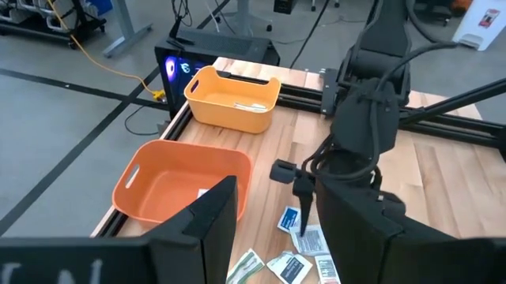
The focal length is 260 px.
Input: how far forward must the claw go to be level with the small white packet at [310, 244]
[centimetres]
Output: 24.1 cm.
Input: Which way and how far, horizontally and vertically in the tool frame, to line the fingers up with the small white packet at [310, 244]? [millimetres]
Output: 79 mm to the right, then 241 mm down.
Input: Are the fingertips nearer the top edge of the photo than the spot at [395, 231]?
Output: Yes.
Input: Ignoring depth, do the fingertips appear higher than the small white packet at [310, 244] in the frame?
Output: Yes.
